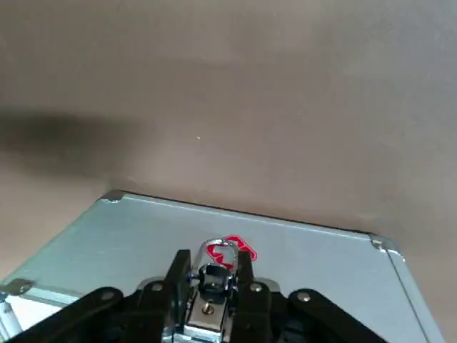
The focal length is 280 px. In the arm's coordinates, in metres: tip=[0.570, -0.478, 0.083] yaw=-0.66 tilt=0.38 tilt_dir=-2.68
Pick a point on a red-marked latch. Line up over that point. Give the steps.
Red-marked latch: pixel (213, 250)
Going straight down, the gripper lands at: (215, 265)
Offset right in the picture: about -0.008 m
Offset up in the picture: about -0.015 m, ignoring height (the point only appears above the landing spot because of the viewpoint)
Picture right, in the arm's axes = (cos(yaw), sin(yaw)) = (cos(-0.66), sin(-0.66)) = (0.790, -0.613)
Picture up, in the arm's axes = (-sin(yaw), cos(yaw)) = (0.613, 0.790)
Move = offset right * picture right + offset up * picture up = -0.008 * (0.790, -0.613) + (-0.015) * (0.613, 0.790) = (-0.016, -0.007) m
Goal = tip + move = (0.570, -0.478) + (-0.016, -0.007) = (0.554, -0.485) m
Length of the move = sqrt((-0.016)^2 + (-0.007)^2) = 0.017 m
Lined up before moving (within 0.02 m)? 0.017 < 0.02, so yes
